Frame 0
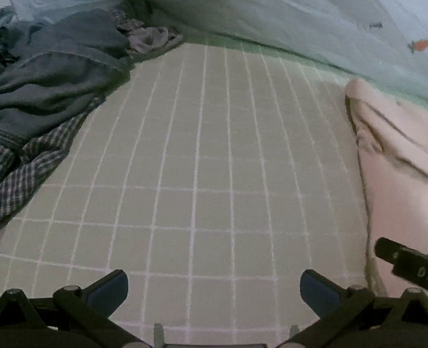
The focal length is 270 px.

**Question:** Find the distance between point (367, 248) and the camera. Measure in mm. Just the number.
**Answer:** 245

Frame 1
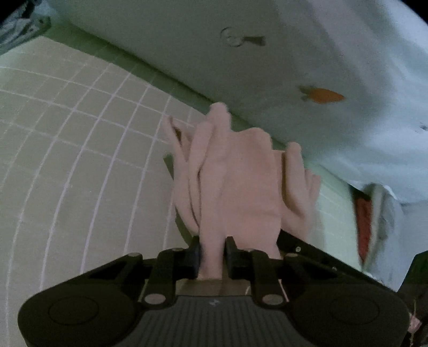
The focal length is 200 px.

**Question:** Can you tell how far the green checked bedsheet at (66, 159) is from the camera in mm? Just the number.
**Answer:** 172

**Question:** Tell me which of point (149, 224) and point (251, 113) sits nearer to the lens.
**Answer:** point (149, 224)

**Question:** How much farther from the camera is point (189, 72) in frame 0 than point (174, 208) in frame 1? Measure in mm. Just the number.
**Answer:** 216

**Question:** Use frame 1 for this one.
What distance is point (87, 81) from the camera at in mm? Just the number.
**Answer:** 216

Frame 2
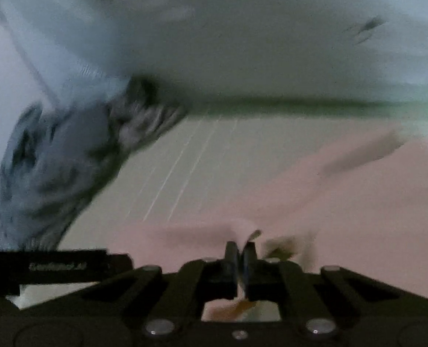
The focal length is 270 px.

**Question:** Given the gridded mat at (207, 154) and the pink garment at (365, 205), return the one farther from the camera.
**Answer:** gridded mat

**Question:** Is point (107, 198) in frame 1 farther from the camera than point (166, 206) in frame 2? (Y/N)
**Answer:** N

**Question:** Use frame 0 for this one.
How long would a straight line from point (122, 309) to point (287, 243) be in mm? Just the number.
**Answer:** 166

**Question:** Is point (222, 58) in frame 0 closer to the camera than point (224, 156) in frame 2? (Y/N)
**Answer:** N

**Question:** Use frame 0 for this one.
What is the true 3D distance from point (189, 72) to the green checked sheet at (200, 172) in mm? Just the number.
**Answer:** 229

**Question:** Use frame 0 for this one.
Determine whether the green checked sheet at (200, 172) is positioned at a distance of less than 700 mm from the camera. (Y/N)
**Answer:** Y

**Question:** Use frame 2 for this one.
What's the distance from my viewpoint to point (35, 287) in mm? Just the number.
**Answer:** 336

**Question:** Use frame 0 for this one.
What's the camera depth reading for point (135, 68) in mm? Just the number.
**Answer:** 440

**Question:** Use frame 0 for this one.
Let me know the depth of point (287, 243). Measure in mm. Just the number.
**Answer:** 243

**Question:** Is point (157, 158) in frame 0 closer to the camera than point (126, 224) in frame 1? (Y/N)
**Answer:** N

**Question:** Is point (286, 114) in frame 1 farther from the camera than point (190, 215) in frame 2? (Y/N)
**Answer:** N

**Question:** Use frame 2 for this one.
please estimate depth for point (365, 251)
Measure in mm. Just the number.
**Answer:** 215

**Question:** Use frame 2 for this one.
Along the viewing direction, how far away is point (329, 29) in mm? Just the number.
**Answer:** 288

